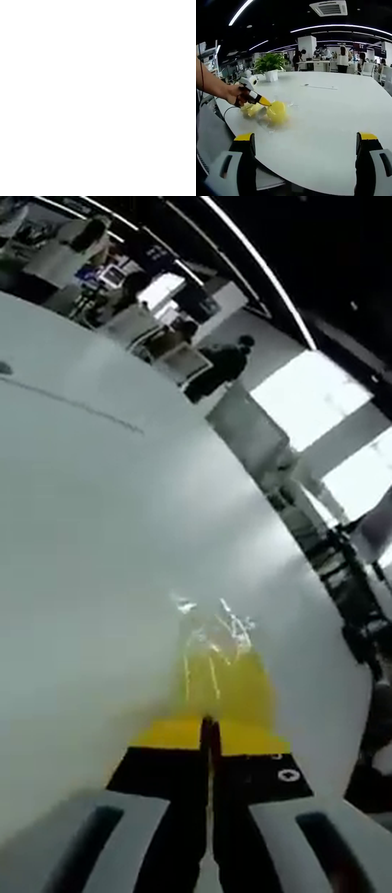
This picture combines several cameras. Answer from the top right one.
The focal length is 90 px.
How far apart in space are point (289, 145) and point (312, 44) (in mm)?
5405

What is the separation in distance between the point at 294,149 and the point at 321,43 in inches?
263.92

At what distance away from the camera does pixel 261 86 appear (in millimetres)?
879

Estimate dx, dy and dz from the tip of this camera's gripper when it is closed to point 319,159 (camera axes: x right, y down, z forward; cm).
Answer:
(2.9, 10.5, 4.4)

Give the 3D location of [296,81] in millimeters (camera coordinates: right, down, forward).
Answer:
(20, -157, 829)

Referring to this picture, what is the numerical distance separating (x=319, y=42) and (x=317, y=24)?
271.3 centimetres

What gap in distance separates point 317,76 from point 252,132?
2.847 feet

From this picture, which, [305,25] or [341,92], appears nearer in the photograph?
[341,92]

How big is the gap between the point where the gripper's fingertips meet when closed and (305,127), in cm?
16.9

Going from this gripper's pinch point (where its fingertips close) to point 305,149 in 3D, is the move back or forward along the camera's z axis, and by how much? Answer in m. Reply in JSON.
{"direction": "forward", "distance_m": 0.083}

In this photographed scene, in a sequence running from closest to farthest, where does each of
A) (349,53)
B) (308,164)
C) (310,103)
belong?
(308,164), (310,103), (349,53)

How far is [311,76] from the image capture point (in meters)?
0.956

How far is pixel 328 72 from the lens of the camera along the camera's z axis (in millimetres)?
1100

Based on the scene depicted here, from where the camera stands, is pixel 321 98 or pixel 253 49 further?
pixel 253 49

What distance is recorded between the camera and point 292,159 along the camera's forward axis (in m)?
0.182

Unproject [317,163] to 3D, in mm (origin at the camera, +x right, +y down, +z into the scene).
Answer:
(51, 162, 163)

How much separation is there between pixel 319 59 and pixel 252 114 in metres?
3.814

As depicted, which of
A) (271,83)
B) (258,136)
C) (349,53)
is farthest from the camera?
(349,53)

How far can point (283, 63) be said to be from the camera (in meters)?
0.929

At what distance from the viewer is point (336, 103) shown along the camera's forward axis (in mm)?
397

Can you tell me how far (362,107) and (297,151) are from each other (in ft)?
1.171

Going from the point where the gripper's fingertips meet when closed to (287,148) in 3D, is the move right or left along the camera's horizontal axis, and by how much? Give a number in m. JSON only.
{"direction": "left", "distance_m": 0.052}

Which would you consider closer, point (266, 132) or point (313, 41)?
point (266, 132)

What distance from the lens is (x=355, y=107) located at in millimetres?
334

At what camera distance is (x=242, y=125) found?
0.325m

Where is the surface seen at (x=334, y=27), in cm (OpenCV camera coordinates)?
(189.6, -363.1, 292.9)

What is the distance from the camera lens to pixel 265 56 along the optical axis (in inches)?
32.32
